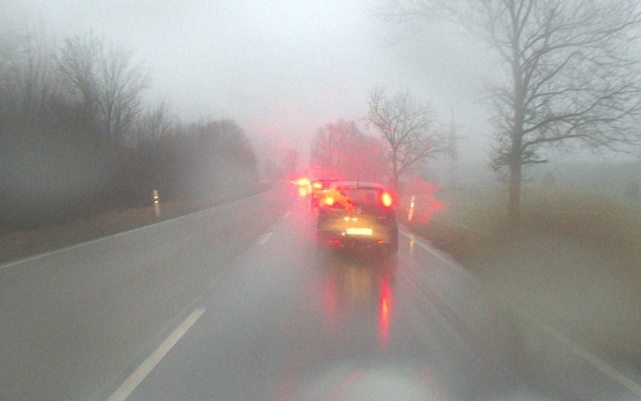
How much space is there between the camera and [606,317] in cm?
811

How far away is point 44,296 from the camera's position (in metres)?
9.54

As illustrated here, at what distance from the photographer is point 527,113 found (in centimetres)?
2645

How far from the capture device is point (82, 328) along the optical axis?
24.6 feet

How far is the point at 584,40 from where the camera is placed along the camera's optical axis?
25125 mm

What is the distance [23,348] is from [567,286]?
654 cm

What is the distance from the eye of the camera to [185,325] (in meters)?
7.53

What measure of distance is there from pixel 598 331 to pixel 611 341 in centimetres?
53

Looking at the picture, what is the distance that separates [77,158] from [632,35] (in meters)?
22.3

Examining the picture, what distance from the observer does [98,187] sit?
30952 mm

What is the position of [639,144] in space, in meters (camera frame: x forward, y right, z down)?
(23.46, 10.55, -1.76)

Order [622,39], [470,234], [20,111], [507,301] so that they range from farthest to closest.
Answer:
[20,111] > [622,39] > [470,234] > [507,301]

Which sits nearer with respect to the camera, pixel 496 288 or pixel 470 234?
pixel 496 288

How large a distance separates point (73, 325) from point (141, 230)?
545 inches

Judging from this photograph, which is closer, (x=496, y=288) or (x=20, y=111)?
(x=496, y=288)

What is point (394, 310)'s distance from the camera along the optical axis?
13.7 m

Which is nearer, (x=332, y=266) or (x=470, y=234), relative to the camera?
(x=332, y=266)

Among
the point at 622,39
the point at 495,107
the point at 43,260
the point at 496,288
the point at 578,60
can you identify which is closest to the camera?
the point at 496,288

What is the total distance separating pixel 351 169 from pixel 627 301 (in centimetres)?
659

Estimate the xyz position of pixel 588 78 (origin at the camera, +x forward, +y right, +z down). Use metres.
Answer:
(24.36, 9.22, -3.99)

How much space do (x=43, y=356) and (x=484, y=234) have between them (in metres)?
11.9

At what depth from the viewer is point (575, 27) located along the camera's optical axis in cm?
2491

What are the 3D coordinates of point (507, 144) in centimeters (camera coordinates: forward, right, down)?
(2695, 707, -203)
